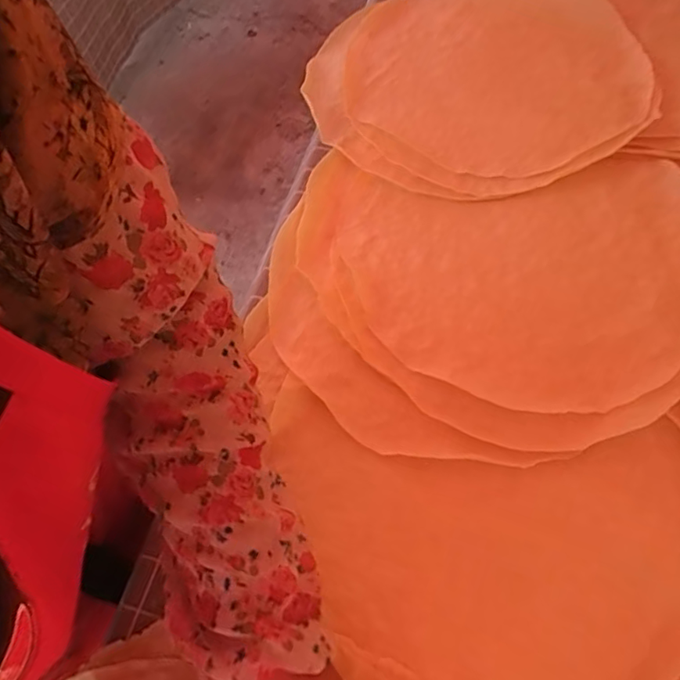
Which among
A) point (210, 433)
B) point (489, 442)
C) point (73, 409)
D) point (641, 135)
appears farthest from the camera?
point (641, 135)

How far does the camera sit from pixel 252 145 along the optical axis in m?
1.71

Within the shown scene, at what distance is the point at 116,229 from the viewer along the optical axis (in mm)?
247

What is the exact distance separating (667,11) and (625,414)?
57.7 centimetres

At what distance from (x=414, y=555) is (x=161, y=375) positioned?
241mm

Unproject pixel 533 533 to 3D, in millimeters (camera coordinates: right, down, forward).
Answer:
(146, 145, 432)

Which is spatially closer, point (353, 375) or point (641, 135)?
point (353, 375)

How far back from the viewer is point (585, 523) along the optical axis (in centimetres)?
43.0

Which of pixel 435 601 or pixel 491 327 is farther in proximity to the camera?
pixel 491 327

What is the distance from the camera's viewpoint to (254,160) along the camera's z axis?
1655 mm

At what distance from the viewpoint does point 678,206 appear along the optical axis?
54.0 cm

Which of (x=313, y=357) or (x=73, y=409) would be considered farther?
(x=313, y=357)

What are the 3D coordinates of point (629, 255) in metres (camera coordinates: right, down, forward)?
(0.275, -0.081, 0.529)

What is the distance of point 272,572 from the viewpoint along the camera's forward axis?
31.6cm

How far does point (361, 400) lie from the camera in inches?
18.66

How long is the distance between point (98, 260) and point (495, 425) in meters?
0.34

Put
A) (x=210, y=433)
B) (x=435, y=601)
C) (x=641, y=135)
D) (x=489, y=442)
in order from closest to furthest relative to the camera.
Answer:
(x=210, y=433) < (x=435, y=601) < (x=489, y=442) < (x=641, y=135)

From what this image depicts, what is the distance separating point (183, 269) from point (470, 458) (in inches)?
11.21

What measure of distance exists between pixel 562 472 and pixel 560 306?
0.15 m

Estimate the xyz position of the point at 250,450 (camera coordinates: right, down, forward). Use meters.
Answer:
(-0.054, 0.065, 0.331)

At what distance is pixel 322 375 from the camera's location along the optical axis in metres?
0.48

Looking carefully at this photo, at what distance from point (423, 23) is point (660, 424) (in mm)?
574

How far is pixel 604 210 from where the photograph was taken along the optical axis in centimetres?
54.8
